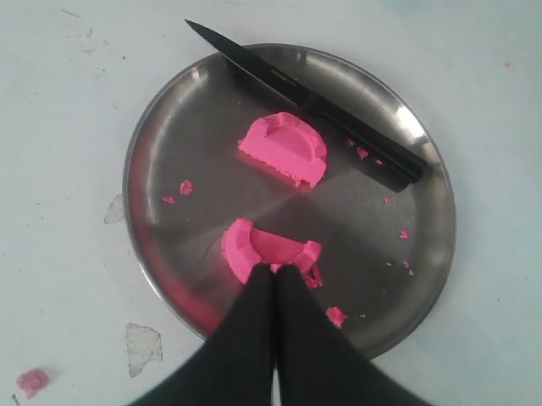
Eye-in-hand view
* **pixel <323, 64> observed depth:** 0.377 m
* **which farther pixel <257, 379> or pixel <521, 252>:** pixel <521, 252>
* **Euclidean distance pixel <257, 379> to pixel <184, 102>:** 0.290 m
